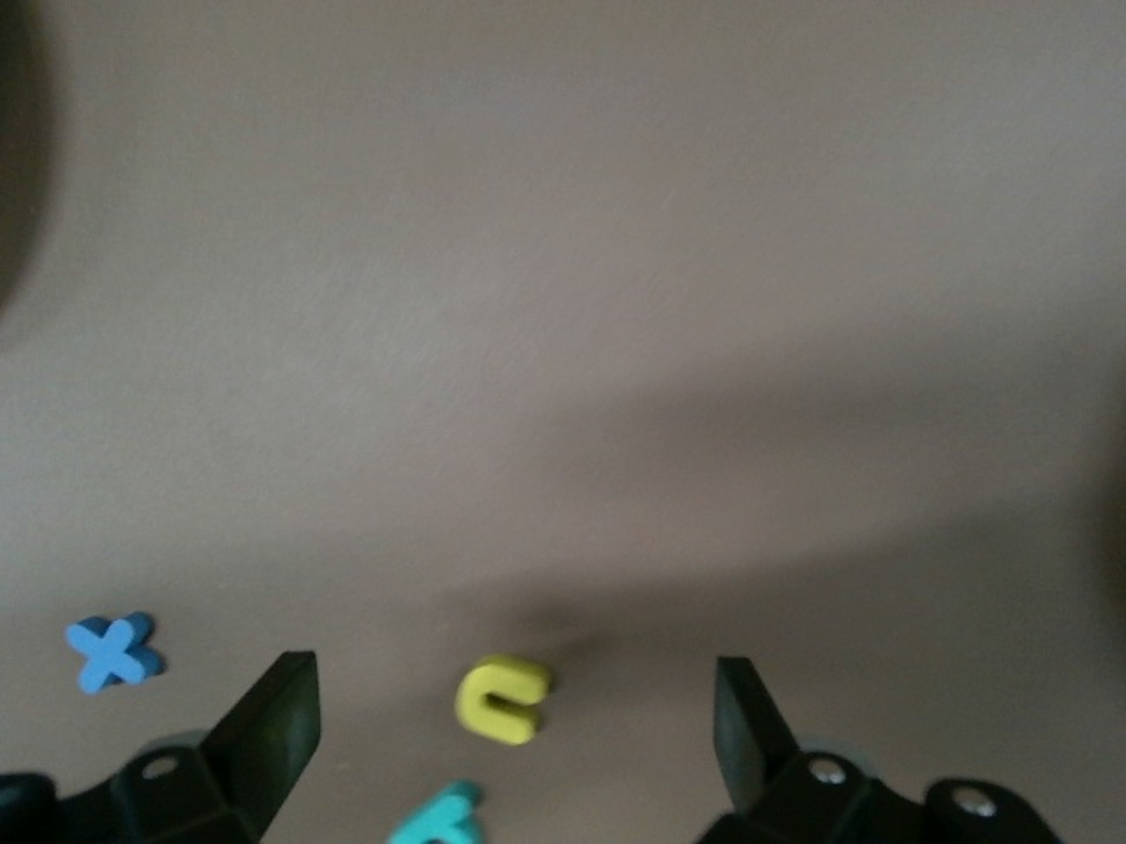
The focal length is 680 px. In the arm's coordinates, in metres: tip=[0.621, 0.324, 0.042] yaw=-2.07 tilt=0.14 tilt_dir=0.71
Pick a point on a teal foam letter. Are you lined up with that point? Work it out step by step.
Teal foam letter: pixel (440, 818)
Going straight down, the gripper lands at: (551, 607)
Gap right in the picture ≈ -0.035 m
Gap up in the picture ≈ -0.067 m
Picture right, in the arm's axes = (cos(yaw), sin(yaw)) = (cos(-2.07), sin(-2.07)) = (-0.479, -0.878)
Picture up, in the arm's axes = (-sin(yaw), cos(yaw)) = (0.878, -0.479)
Move = gap right * picture right + gap up * picture up = -0.035 * (-0.479, -0.878) + (-0.067) * (0.878, -0.479) = (-0.042, 0.063) m
New position = tip + move = (0.621, 0.324) + (-0.042, 0.063) = (0.579, 0.387) m
Length of the move = sqrt((-0.042)^2 + 0.063^2) = 0.076 m
Lined up (within 0.02 m)? 0.076 >= 0.02, so no
